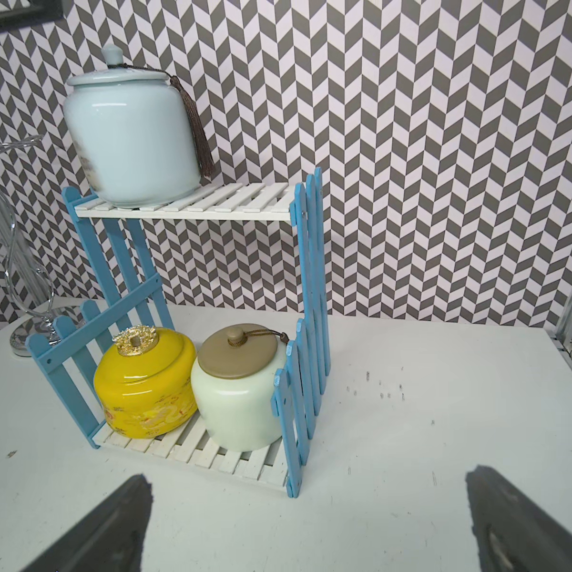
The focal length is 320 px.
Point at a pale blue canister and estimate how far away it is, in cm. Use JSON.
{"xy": [125, 116], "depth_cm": 30.6}
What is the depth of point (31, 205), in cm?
71.4
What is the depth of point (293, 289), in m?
0.659
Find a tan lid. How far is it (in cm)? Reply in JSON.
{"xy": [233, 354], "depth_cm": 37.4}
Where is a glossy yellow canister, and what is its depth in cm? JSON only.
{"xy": [144, 390], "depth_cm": 38.1}
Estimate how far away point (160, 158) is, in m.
0.335
